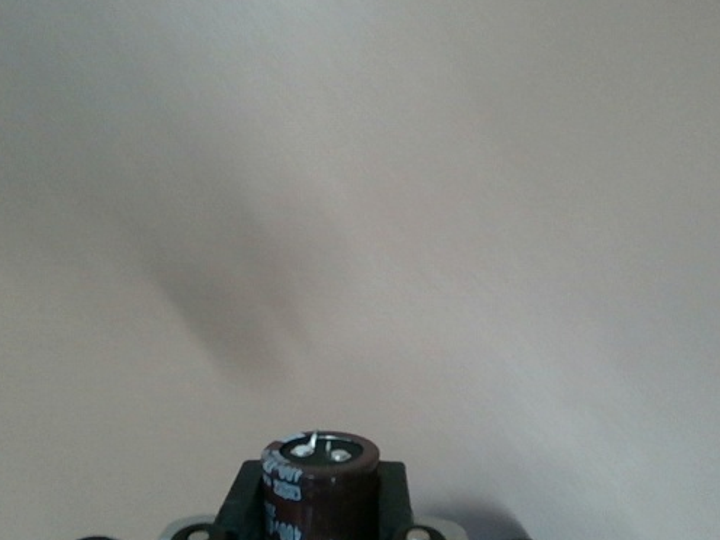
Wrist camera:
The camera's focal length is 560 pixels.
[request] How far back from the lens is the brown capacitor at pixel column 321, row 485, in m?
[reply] About 0.124 m
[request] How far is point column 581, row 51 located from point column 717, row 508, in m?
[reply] About 0.221 m
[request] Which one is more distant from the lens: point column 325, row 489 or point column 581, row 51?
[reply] Point column 581, row 51
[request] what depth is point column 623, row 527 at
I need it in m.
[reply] About 0.262 m
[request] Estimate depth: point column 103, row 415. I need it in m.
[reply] About 0.253 m
